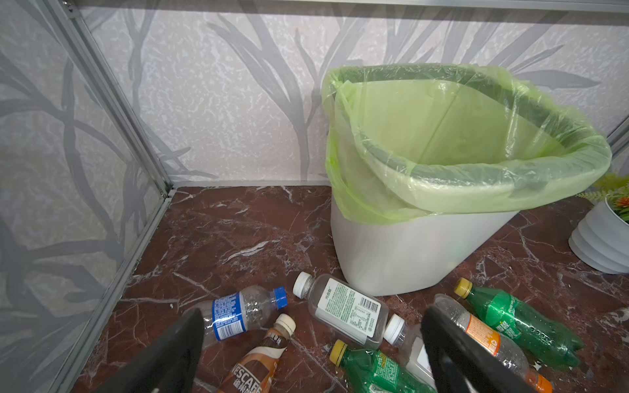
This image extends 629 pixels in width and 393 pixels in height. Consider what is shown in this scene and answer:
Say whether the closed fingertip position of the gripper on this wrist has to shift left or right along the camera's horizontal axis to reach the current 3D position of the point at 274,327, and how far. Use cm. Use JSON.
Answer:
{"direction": "left", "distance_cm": 6.1}

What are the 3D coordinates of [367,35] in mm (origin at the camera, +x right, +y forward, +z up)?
(102, 416, 282)

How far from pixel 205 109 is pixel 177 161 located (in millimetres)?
176

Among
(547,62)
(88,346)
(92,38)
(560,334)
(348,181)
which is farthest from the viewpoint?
(547,62)

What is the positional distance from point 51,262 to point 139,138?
0.277 meters

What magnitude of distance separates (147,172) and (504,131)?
73.4 cm

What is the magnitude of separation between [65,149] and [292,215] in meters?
0.426

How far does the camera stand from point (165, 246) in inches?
18.49

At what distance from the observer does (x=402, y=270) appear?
12.56 inches

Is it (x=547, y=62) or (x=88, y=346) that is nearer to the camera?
(x=88, y=346)

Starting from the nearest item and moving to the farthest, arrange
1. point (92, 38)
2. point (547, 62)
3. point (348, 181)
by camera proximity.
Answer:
1. point (348, 181)
2. point (92, 38)
3. point (547, 62)

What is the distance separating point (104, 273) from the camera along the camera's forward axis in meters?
0.449

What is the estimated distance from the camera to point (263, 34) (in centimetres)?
40.8

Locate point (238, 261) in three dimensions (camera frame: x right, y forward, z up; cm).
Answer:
(-15.3, 45.1, -12.6)

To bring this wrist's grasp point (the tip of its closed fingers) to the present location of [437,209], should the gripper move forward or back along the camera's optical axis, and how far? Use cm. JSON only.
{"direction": "forward", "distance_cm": 8.6}

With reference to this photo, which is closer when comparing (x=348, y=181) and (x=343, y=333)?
(x=348, y=181)

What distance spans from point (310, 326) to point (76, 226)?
0.452 meters

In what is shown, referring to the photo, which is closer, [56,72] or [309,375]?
[309,375]

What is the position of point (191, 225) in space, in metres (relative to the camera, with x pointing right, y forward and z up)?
(-0.281, 0.507, -0.064)

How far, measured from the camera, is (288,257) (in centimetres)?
46.0

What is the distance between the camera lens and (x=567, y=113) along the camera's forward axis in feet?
0.770

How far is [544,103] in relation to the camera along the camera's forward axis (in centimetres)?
25.5

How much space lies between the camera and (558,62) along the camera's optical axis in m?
0.462

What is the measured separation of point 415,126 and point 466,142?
87 millimetres

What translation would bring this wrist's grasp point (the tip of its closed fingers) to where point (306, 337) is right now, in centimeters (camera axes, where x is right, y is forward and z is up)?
(-1.1, 26.9, -16.7)

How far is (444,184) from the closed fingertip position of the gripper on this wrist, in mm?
138

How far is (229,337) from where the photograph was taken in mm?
361
